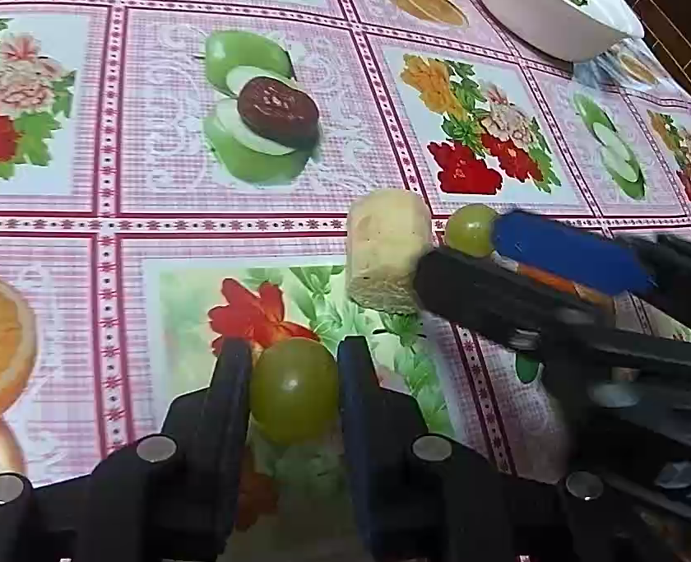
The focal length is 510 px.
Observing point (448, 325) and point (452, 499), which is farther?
point (448, 325)

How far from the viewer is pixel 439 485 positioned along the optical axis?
0.077 meters

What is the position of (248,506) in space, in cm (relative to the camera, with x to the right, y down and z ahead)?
(-2.6, 6.4, 13.2)

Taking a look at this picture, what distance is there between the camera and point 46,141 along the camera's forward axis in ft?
0.499

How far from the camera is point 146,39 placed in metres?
0.190

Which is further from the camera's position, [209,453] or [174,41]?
[174,41]

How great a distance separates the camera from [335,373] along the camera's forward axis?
0.121 metres

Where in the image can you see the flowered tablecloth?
[121,111]

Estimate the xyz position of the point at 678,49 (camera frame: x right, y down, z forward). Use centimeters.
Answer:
(71.4, -44.8, 81.1)

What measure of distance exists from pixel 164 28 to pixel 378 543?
215 mm

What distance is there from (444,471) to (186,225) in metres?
0.120

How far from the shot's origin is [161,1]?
0.666 feet

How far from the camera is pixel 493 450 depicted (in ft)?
0.556

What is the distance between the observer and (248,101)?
18.0 cm

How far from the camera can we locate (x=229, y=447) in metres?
0.087

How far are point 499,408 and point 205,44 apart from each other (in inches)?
7.64

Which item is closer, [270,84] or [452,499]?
[452,499]

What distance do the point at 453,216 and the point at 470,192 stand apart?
35mm
